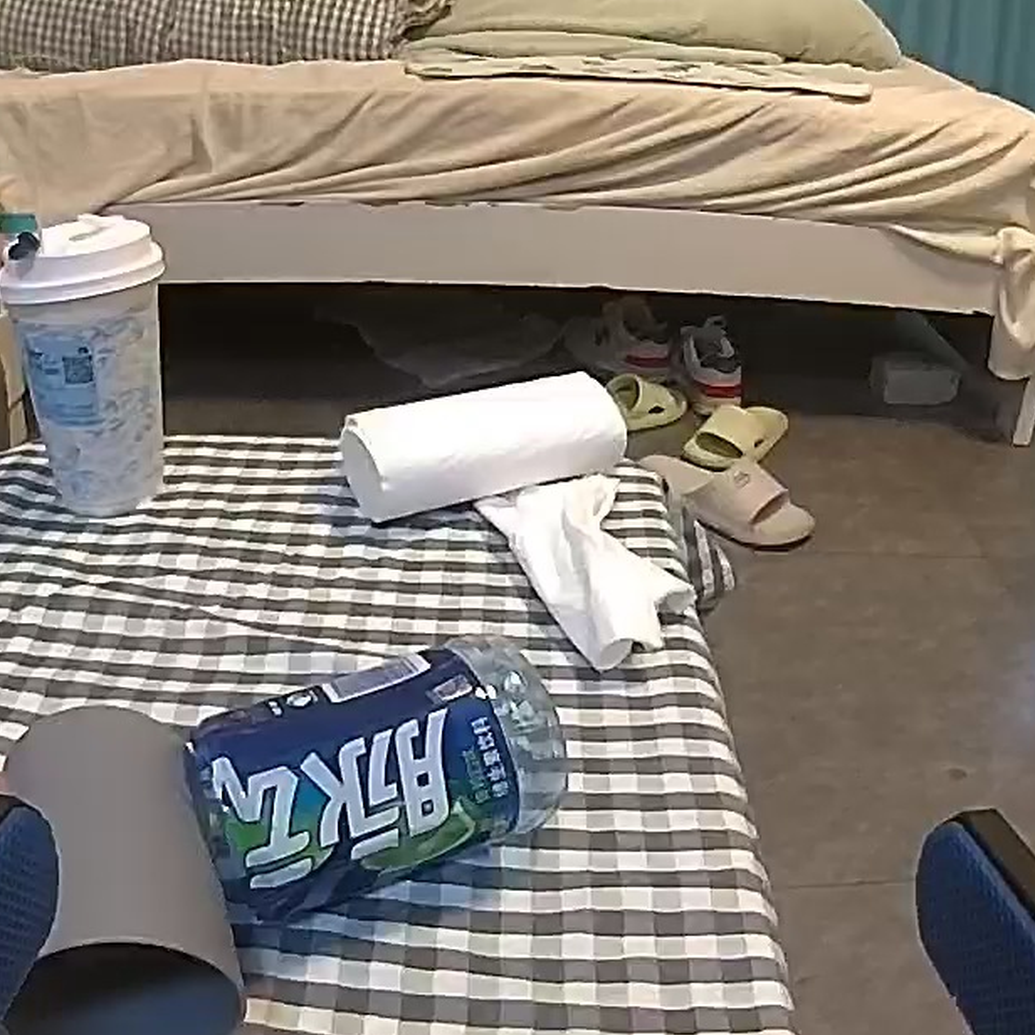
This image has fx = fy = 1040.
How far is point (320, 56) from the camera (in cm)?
161.9
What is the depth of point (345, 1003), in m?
0.290
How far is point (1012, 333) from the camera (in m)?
1.626
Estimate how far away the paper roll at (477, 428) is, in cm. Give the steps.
Physical span: about 5.5 cm
Edge pixels: (469, 391), (493, 493)
Apparent span = sqrt((493 - 469)^2 + (493 - 391)^2) = 105 px
Depth = focal length * physical span / apparent span = 1040 * 5.5 / 105 = 54.5 cm
